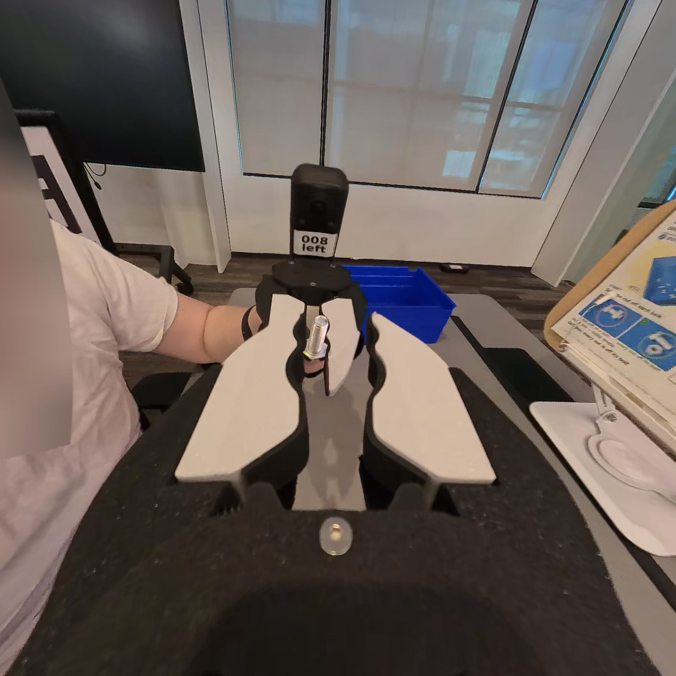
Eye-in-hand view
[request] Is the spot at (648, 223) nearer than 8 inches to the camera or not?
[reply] no
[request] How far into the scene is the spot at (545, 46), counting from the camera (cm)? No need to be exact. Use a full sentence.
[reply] The spot at (545, 46) is at a depth of 226 centimeters.
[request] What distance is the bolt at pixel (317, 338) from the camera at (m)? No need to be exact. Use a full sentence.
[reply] The camera sees the bolt at pixel (317, 338) at a depth of 0.18 meters.
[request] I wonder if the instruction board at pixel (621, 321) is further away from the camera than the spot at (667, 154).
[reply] no
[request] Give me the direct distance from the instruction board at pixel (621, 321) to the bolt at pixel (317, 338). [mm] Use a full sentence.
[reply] The actual distance between the instruction board at pixel (621, 321) and the bolt at pixel (317, 338) is close to 423 millimeters.
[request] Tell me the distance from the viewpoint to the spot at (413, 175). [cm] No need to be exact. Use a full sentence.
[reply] From where the picture was taken, the spot at (413, 175) is about 273 centimeters away.
